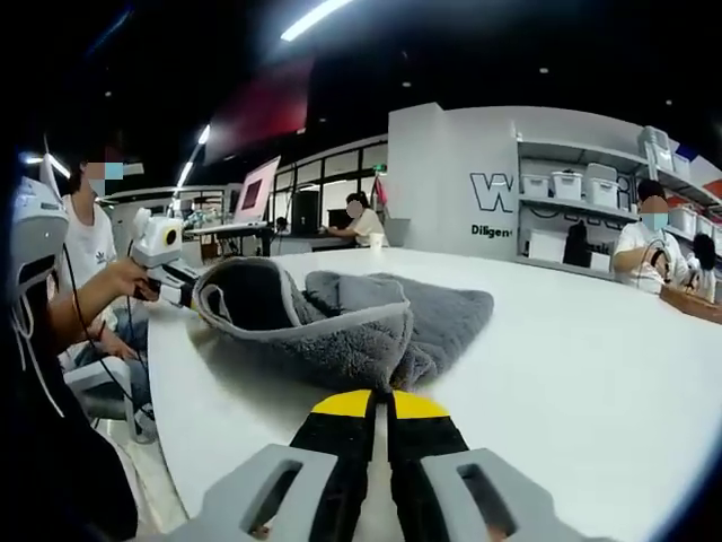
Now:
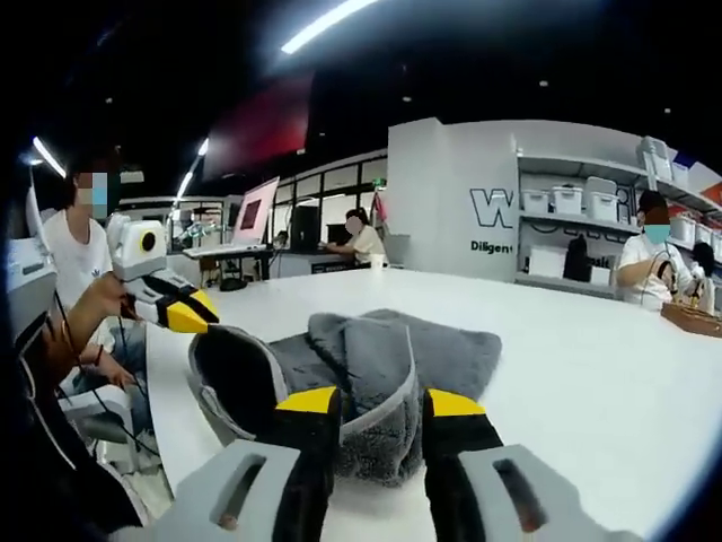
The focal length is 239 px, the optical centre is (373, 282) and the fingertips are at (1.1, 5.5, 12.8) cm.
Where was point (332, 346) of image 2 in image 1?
[327, 295]
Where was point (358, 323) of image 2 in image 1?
[352, 278]
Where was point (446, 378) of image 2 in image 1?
[434, 324]
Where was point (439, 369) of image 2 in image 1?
[428, 317]
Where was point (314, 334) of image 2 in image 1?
[310, 288]
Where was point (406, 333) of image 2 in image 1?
[400, 287]
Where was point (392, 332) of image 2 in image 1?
[385, 287]
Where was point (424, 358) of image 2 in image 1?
[415, 307]
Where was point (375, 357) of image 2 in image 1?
[367, 302]
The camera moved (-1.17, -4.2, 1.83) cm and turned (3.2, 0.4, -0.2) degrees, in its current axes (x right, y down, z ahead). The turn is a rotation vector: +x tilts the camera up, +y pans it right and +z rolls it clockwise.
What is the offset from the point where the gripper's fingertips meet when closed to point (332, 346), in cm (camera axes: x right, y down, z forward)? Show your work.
Same point in image 1: (327, 295)
Lens distortion: small
With the camera's turn undone = (327, 295) rotated by (-3.2, -0.4, 0.2) degrees = (325, 308)
Parallax in y = 308 - 346 = -38 px
Pixels from centre = 308 - 282 = 26 px
Depth = (focal length * move down - pixels from centre * move ahead) / parallax = (239 * (-4.2) - 26 * 1.83) / (-38) = (-1003.8 - 47.58) / (-38) = -1051.38 / (-38) = 27.7 cm
Right of the camera ~ -4.9 cm
Down from the camera ~ 7.6 cm
Offset = (right, down, depth) - fingertips = (-4.9, 7.6, 27.7) - (1.1, 5.5, 12.8) = (-6.0, 2.1, 14.9) cm
Between the fingers? no
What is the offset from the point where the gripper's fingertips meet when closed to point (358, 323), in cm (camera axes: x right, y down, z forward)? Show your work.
Same point in image 1: (352, 278)
Lens distortion: small
With the camera's turn undone = (352, 278) rotated by (-3.2, -0.4, 0.2) degrees = (350, 291)
Parallax in y = 291 - 323 = -32 px
Pixels from centre = 291 - 282 = 9 px
Depth = (focal length * move down - pixels from centre * move ahead) / parallax = (239 * (-4.2) - 9 * 1.83) / (-32) = (-1003.8 - 16.47) / (-32) = -1020.27 / (-32) = 31.9 cm
Right of the camera = (x - centre x) * depth / focal length = (358 - 373) * 31.9 / 239 = -2.0 cm
Down from the camera = (y - centre y) * depth / focal length = (323 - 282) * 31.9 / 239 = 5.5 cm
Offset = (right, down, depth) - fingertips = (-2.0, 5.5, 31.9) - (1.1, 5.5, 12.8) = (-3.1, 0.0, 19.1) cm
Between the fingers? no
